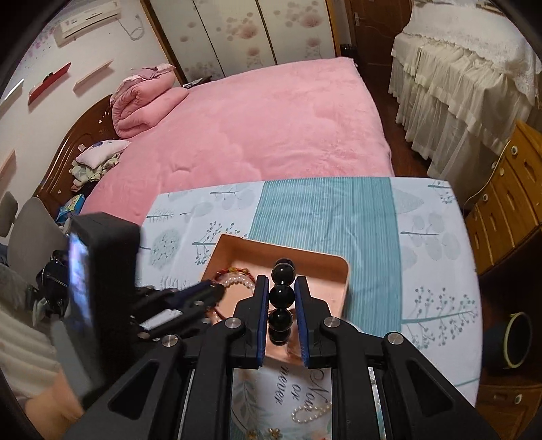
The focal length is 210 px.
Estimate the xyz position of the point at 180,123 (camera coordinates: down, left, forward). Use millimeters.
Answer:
(-740, 676, 1173)

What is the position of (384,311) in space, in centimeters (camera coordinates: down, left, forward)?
(11.7, -15.6, 26.3)

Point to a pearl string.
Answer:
(310,411)

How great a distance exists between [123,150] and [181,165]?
1179mm

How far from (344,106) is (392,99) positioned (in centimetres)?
190.9

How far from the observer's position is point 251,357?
0.07 metres

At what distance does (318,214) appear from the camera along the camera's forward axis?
1.282 ft

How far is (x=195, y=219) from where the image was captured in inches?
17.98

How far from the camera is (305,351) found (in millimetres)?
73

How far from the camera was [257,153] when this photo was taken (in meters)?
0.76

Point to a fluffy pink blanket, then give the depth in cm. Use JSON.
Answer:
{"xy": [254, 128], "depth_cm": 86.1}

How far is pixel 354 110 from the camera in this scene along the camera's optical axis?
0.81m

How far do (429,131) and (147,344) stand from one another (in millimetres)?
1785

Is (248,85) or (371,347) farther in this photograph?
(248,85)

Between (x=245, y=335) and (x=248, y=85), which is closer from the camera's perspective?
(x=245, y=335)

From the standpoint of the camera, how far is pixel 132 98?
52.87 inches

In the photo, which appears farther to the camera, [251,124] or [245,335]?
[251,124]

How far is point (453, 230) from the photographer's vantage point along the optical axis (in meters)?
0.29

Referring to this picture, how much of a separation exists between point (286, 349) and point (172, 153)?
1106 mm
